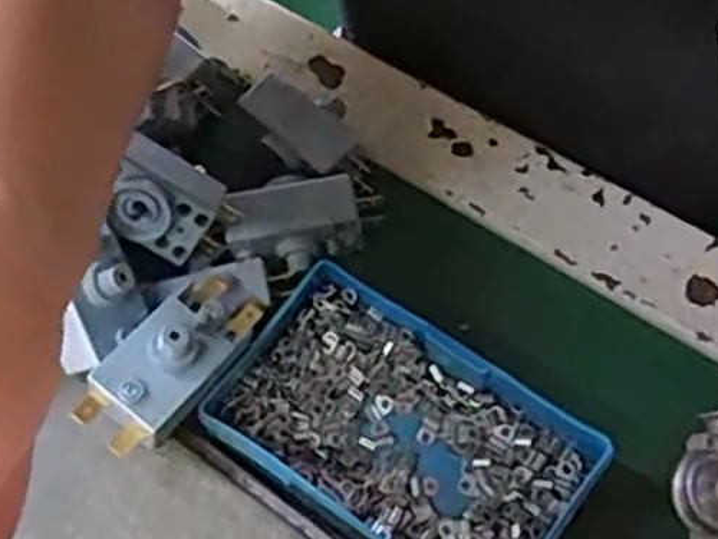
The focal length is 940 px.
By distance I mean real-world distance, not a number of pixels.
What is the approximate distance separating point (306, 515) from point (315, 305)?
0.074m

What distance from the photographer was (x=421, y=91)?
371mm

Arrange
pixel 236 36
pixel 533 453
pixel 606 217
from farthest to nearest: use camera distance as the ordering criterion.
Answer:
pixel 236 36 → pixel 606 217 → pixel 533 453

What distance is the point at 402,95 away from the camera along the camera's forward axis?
371 mm

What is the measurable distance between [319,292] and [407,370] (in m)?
0.040

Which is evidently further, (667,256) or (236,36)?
(236,36)

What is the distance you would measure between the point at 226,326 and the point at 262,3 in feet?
0.524

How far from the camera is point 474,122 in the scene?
0.364 meters

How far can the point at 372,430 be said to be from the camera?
0.317m

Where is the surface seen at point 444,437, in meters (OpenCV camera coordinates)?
(0.029, 0.056, 0.314)

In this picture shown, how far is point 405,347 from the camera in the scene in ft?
1.052

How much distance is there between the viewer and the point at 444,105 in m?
0.368

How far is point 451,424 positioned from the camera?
0.316 metres

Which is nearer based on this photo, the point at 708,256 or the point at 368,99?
the point at 708,256

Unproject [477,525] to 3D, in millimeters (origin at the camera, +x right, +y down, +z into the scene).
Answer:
(37, 81, 297)

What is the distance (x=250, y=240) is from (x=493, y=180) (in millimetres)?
94

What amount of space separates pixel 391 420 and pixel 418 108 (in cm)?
12.5

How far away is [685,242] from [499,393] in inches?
3.45

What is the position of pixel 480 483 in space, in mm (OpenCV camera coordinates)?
(39, 69, 305)

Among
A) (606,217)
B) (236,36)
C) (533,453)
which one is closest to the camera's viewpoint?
(533,453)

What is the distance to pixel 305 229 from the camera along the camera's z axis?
32.8cm

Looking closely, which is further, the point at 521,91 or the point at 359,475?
the point at 521,91

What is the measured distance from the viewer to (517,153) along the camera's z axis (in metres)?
0.357
